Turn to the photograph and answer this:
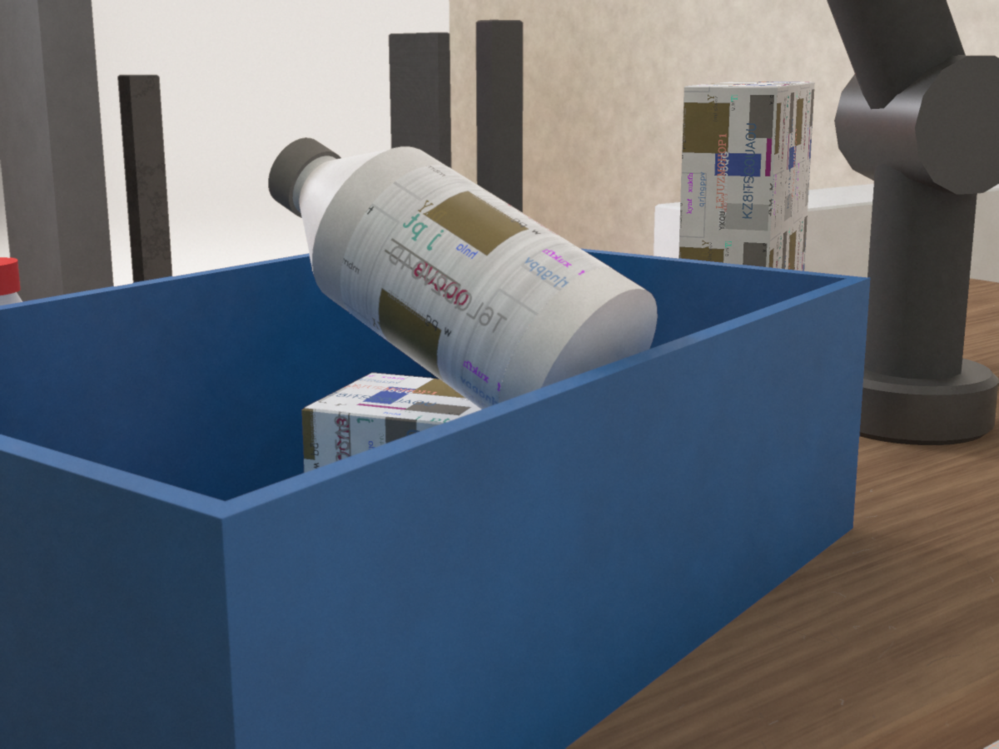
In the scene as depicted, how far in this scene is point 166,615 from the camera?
29.3 cm

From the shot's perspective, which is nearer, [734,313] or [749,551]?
[749,551]

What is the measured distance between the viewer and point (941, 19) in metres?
0.683

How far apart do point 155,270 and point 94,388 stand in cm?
248.3

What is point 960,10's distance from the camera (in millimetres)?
3600

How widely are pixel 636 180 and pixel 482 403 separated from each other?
449.6 cm

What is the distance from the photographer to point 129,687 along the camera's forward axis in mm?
308

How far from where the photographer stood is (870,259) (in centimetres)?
74.6

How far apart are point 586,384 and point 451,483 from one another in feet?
0.221

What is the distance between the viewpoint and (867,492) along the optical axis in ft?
2.124

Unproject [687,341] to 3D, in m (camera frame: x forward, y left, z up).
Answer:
(0.442, -0.066, 0.012)

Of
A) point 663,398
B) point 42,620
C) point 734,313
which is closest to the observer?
point 42,620

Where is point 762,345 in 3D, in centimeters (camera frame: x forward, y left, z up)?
(48.6, -10.1, 1.1)

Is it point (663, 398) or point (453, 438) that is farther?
point (663, 398)

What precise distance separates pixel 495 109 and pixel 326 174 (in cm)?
202.5

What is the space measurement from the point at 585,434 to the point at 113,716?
159 millimetres

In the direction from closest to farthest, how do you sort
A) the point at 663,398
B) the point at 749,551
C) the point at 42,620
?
the point at 42,620 < the point at 663,398 < the point at 749,551

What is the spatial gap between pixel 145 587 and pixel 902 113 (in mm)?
533

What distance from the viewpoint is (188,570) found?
0.933 feet

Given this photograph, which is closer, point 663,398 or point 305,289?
point 663,398

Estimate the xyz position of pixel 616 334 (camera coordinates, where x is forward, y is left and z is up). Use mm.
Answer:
(439, -41, 14)

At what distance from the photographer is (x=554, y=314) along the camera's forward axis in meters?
0.419

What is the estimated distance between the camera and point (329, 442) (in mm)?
504
